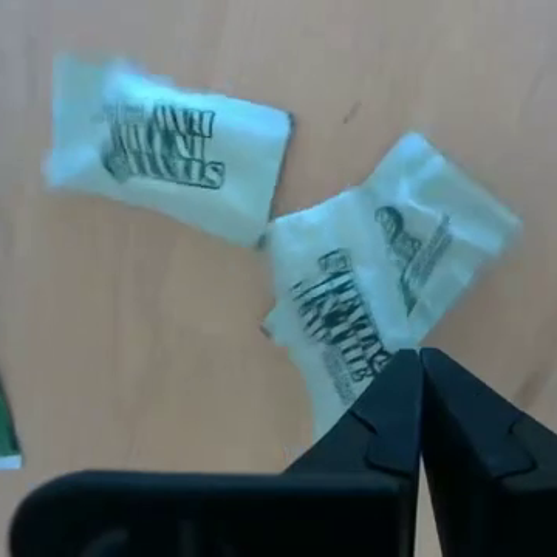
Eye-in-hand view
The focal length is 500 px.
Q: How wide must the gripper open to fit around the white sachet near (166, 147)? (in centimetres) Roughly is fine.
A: 3 centimetres
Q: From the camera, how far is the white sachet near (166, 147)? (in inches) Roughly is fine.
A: 5 inches
